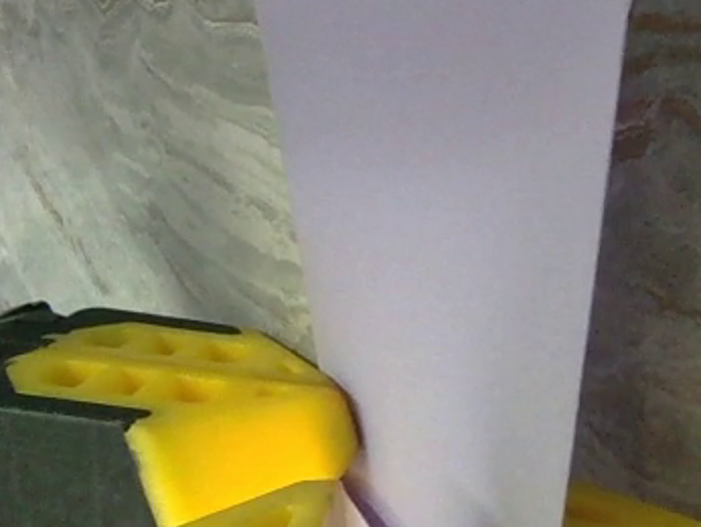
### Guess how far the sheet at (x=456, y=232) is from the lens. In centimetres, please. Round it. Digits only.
10

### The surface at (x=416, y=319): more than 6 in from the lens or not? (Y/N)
N.

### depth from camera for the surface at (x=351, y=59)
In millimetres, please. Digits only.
119

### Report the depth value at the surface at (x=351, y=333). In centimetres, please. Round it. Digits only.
14

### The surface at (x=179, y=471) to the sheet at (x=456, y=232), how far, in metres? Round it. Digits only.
0.06

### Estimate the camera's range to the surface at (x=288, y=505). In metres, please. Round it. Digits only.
0.08

